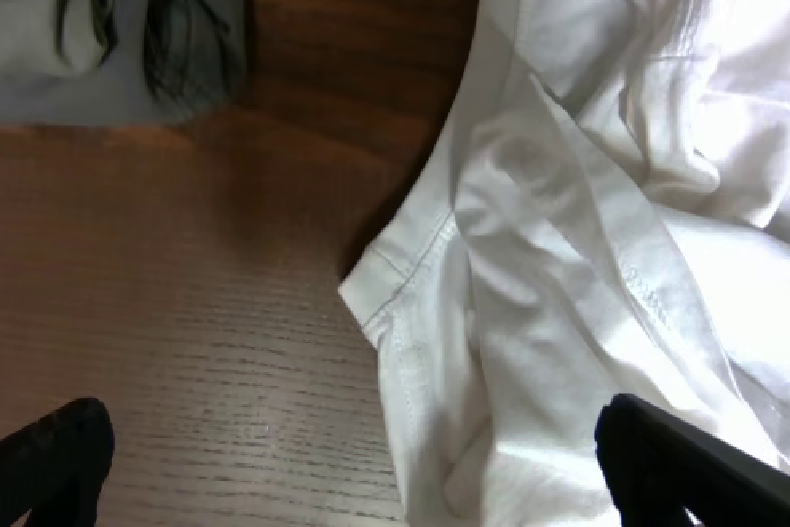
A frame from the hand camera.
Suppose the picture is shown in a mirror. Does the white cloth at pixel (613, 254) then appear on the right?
No.
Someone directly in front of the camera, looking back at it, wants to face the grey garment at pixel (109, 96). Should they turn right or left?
Right.
